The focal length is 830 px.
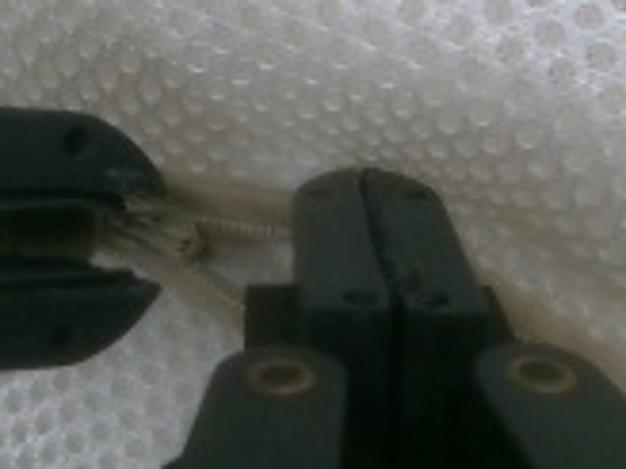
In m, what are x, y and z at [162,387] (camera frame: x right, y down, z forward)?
(-0.019, 0.019, 0.106)

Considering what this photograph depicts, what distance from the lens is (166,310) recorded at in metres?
0.105

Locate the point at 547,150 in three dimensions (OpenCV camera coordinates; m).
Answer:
(0.029, -0.011, 0.103)

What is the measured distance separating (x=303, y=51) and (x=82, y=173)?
0.121 ft

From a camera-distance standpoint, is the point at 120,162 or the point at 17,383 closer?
the point at 120,162

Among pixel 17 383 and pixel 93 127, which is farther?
pixel 17 383

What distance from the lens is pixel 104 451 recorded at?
0.373 feet

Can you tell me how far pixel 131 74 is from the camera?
4.35 inches

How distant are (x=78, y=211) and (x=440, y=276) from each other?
0.040m

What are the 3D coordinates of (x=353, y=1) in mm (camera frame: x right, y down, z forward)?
(5, -30, 104)

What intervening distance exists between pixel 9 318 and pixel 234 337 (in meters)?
0.030

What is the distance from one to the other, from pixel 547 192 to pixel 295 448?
6.2cm

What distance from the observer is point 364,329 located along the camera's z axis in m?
0.068

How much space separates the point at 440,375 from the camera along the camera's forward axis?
0.224 feet

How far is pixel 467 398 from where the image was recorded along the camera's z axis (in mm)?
65

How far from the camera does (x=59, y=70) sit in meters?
0.113

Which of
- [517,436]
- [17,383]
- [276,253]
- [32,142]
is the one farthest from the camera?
[17,383]

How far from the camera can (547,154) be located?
10.3 cm

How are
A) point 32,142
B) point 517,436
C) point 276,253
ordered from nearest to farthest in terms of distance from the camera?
1. point 517,436
2. point 32,142
3. point 276,253

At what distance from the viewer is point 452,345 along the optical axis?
0.067 m

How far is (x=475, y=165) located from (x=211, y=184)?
0.033 m

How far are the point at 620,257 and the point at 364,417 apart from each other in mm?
51

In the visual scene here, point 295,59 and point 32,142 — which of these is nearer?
point 32,142
